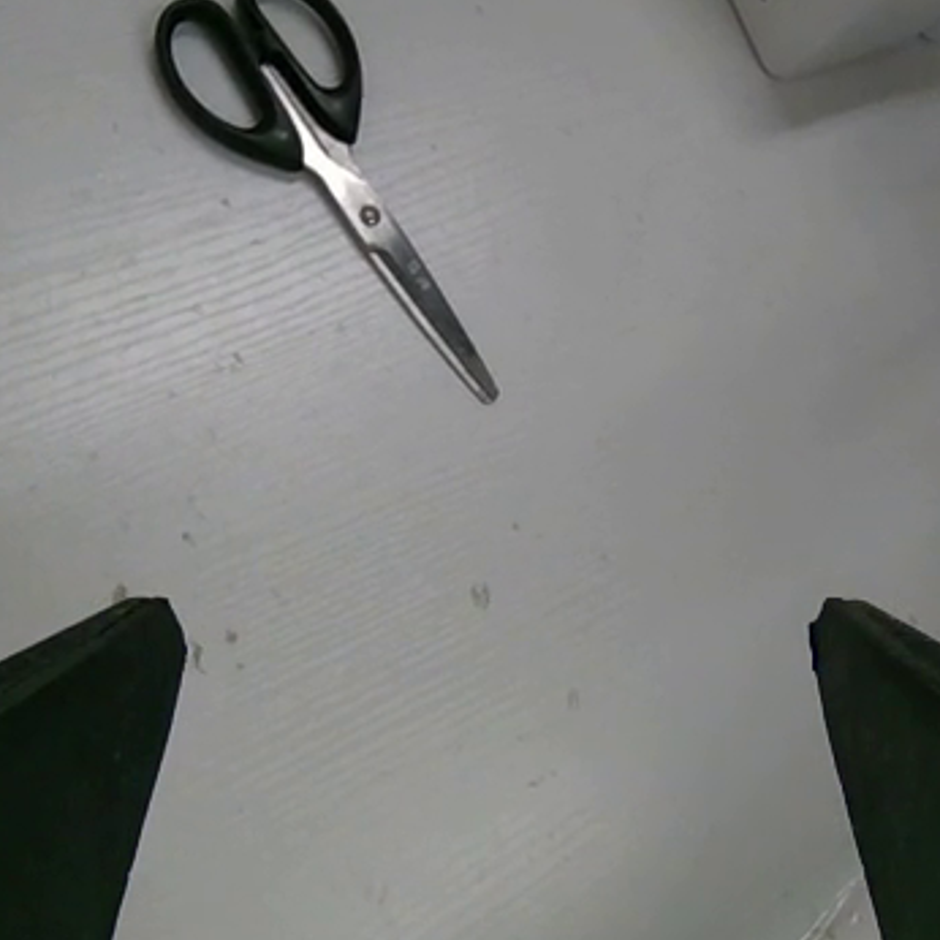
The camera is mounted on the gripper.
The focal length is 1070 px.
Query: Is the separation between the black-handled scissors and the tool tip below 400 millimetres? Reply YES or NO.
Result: YES
